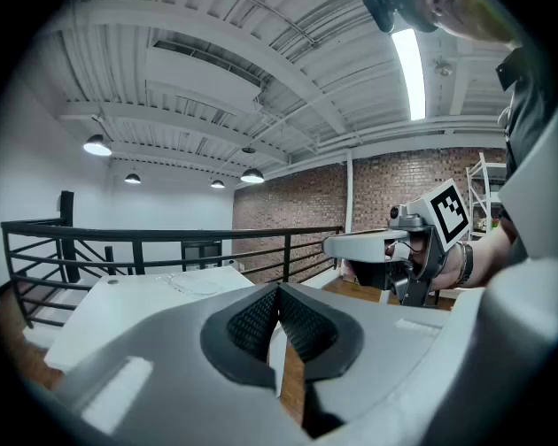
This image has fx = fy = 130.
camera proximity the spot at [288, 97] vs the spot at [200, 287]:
the spot at [200, 287]
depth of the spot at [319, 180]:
3.21 m
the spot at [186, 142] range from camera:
3.04 m
